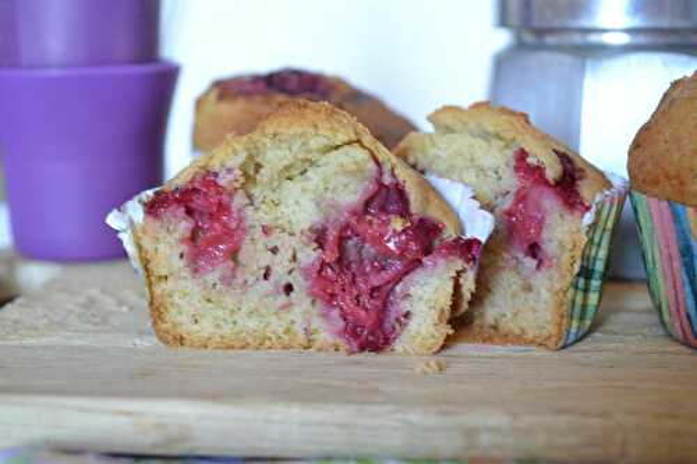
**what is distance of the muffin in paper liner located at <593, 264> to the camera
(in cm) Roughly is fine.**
31

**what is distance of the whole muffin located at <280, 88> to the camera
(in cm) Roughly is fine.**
39

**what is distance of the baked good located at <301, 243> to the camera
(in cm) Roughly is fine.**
31

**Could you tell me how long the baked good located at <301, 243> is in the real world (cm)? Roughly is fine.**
8

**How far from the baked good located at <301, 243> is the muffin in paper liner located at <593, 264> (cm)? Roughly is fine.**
6

